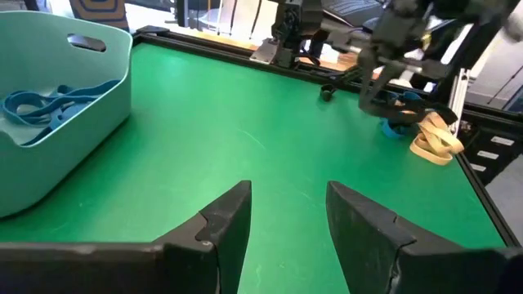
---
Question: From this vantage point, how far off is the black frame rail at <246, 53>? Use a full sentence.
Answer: From the lens, the black frame rail at <246, 53> is about 65.9 cm away.

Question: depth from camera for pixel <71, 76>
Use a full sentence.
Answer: The estimated depth of pixel <71, 76> from the camera is 41.5 cm.

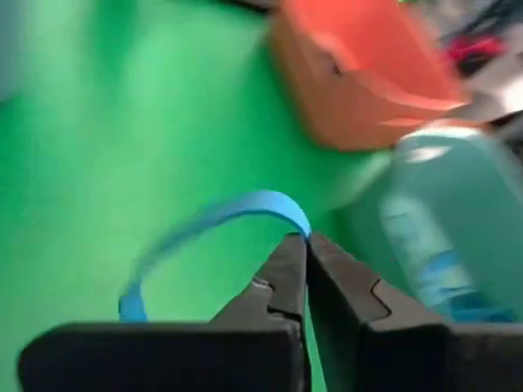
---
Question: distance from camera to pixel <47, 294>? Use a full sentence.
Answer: Measured from the camera, pixel <47, 294> is 24.4 cm away.

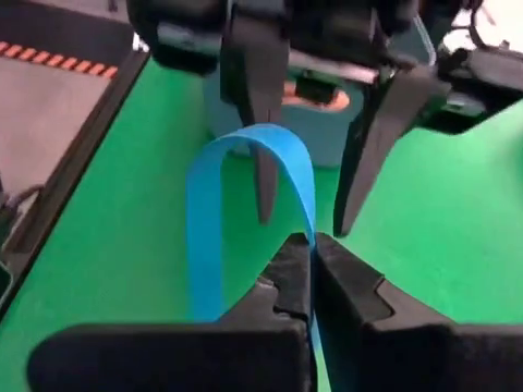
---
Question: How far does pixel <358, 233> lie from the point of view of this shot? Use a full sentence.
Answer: The depth of pixel <358, 233> is 30.2 cm.

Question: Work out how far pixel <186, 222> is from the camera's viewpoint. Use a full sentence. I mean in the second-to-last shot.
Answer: Pixel <186, 222> is at a depth of 31.8 cm.

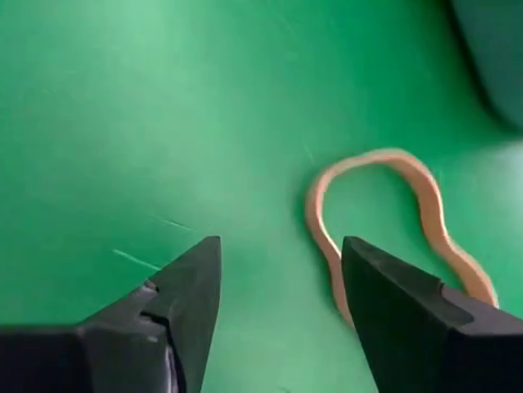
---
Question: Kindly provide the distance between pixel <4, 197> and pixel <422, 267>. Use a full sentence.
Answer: Measured point to point, pixel <4, 197> and pixel <422, 267> are 20.5 cm apart.

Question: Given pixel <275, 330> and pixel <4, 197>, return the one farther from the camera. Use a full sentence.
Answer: Of pixel <275, 330> and pixel <4, 197>, the more distant from the viewpoint is pixel <275, 330>.

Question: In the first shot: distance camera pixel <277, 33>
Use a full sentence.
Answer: The distance between the camera and pixel <277, 33> comes out to 60.4 cm.

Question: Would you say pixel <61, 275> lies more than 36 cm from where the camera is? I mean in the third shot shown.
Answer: nope

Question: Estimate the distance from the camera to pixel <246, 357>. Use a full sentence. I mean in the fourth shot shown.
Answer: The distance from the camera to pixel <246, 357> is 16.4 cm.

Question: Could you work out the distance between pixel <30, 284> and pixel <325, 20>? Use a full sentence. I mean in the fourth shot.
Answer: The straight-line distance between pixel <30, 284> and pixel <325, 20> is 19.2 cm.

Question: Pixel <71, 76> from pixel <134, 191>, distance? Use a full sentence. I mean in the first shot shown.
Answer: The direct distance between pixel <71, 76> and pixel <134, 191> works out to 24.6 cm.

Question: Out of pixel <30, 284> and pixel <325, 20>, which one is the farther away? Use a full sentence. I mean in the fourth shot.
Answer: Out of pixel <30, 284> and pixel <325, 20>, the one further from the camera is pixel <325, 20>.

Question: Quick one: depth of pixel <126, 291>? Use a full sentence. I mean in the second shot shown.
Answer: Judging by eye, pixel <126, 291> is 26.6 cm from the camera.

